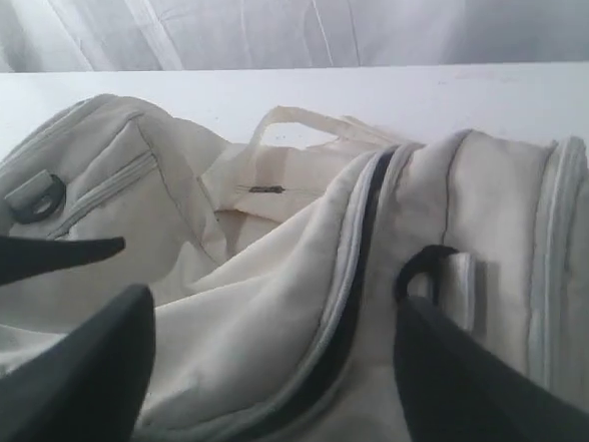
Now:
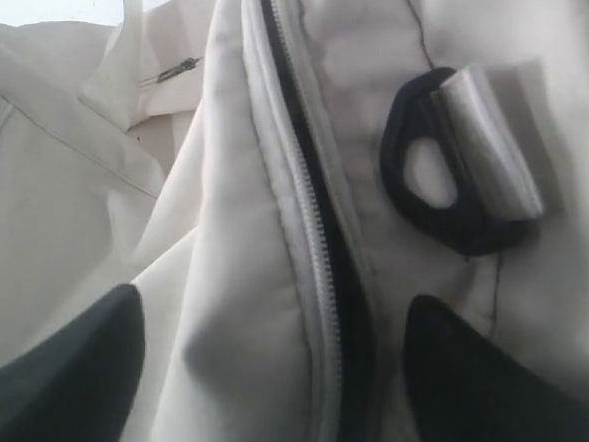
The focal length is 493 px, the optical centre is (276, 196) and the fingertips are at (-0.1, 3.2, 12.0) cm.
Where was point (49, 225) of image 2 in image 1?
[139, 246]
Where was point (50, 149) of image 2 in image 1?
[162, 200]
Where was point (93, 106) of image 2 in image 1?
[203, 187]
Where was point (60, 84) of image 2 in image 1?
[188, 164]
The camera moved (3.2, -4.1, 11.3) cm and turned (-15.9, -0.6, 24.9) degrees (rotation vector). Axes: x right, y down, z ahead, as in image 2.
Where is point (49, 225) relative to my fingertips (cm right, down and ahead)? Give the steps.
Same point in image 1: (139, 246)
Lens distortion: small
With the camera's turn undone = (139, 246) rotated by (15.9, 0.6, -24.9) degrees = (149, 165)
Shift in x = 149 − 49 = 100 px
Pixels from centre = 149 − 276 = -127 px
Depth = (focal length × move right − pixels from centre × move ahead) ÷ shift = (493 × 3.2 − (-127) × 11.3) ÷ 100 = (1577.6 − (-1435.1)) ÷ 100 = 3012.7 ÷ 100 = 30.1 cm
Right of the camera = (x − centre x) × depth ÷ focal length = (49 − 276) × 30.1 ÷ 493 = -13.9 cm
Down from the camera = (y − centre y) × depth ÷ focal length = (225 − 196) × 30.1 ÷ 493 = 1.8 cm
Offset = (right, down, depth) − fingertips = (-13.9, 1.8, 30.1) − (-0.1, 3.2, 12.0) = (-13.8, -1.4, 18.1) cm
Is that point where the fingertips would close? no
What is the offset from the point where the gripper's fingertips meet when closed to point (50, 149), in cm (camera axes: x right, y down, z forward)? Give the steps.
Same point in image 1: (162, 200)
Lens distortion: small
With the camera's turn undone = (162, 200) rotated by (15.9, 0.6, -24.9) degrees = (148, 113)
Shift in x = 148 − 50 = 98 px
Pixels from centre = 148 − 276 = -128 px
Depth = (focal length × move right − pixels from centre × move ahead) ÷ shift = (493 × 3.2 − (-128) × 11.3) ÷ 98 = (1577.6 − (-1446.4)) ÷ 98 = 3024 ÷ 98 = 30.9 cm
Right of the camera ≈ -14.0 cm
Down from the camera ≈ -2.9 cm
Offset = (right, down, depth) − fingertips = (-14.0, -2.9, 30.9) − (-0.1, 3.2, 12.0) = (-13.9, -6.1, 18.9) cm
Is that point where the fingertips would close? no
